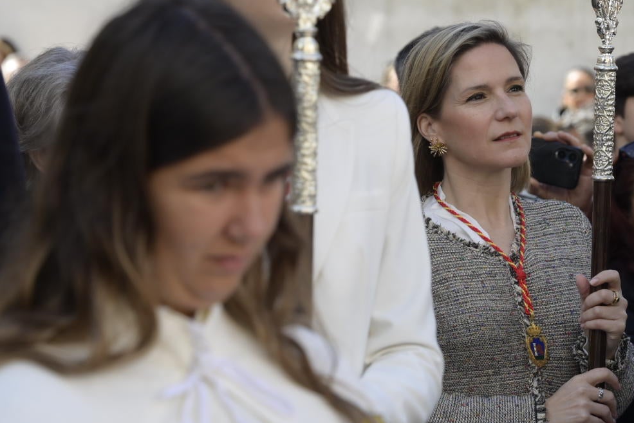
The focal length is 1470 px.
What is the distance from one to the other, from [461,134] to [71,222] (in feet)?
7.09

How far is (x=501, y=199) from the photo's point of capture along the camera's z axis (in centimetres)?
410

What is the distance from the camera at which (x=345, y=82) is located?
2.82 metres

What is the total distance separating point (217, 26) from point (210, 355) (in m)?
0.46

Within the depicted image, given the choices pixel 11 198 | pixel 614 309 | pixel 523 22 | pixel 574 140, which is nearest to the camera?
pixel 11 198

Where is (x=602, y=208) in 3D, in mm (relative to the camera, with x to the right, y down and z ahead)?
(750, -9, 3860)

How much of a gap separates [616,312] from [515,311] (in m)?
0.26

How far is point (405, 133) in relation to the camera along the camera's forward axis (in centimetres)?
277

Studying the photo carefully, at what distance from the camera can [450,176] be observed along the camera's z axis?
4104mm

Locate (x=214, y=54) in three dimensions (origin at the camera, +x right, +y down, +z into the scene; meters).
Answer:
(-0.14, -0.22, 2.04)

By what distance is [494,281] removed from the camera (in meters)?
3.85

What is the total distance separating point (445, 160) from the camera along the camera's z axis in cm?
415

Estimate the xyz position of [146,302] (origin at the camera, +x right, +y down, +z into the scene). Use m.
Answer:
(-0.23, 0.12, 2.01)

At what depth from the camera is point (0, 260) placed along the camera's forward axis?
2.25m

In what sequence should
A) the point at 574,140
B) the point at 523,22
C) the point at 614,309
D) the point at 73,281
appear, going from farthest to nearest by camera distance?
the point at 523,22, the point at 574,140, the point at 614,309, the point at 73,281

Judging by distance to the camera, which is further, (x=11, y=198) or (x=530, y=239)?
(x=530, y=239)

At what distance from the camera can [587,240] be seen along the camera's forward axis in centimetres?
415

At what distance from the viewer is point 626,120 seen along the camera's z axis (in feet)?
18.8

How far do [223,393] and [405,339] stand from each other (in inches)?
26.9

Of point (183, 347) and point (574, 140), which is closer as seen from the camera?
point (183, 347)

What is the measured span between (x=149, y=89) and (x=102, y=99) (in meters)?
0.07

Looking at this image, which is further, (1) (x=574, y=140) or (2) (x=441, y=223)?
(1) (x=574, y=140)

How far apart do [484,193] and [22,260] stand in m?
2.18
